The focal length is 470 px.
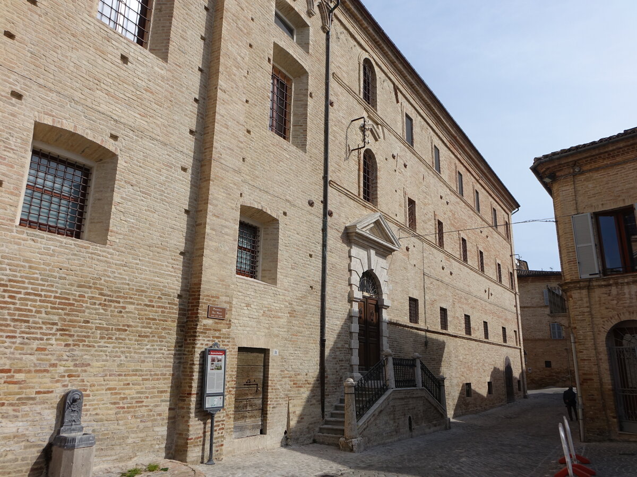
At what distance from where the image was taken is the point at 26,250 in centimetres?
627

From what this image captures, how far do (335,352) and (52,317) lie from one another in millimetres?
7025

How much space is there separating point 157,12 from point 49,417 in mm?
7334

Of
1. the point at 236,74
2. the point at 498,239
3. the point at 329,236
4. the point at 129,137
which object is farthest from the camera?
the point at 498,239

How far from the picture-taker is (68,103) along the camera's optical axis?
6.99 meters

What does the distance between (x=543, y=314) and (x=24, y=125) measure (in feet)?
125

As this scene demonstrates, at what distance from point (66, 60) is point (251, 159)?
406 centimetres

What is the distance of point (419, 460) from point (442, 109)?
1638 centimetres

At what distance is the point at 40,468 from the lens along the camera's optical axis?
6.00 meters

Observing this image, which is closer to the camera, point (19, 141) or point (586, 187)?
point (19, 141)

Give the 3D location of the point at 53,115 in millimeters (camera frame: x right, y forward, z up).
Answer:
(-3824, 6777, 1784)

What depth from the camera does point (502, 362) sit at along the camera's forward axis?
25.4m

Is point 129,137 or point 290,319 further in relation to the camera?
point 290,319

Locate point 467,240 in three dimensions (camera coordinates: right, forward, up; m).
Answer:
(7.42, 23.30, -0.09)

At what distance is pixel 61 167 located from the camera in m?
7.32

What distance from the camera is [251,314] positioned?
379 inches

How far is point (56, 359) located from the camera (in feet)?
21.0

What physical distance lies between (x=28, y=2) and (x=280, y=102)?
6.51 metres

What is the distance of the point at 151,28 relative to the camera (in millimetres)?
8930

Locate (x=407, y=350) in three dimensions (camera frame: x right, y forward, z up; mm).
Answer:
(2942, 15516, -3697)

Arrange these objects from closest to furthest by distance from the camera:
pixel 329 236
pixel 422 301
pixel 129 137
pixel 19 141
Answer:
pixel 19 141, pixel 129 137, pixel 329 236, pixel 422 301

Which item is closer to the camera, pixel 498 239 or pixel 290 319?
pixel 290 319

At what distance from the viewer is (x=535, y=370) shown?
36125 millimetres
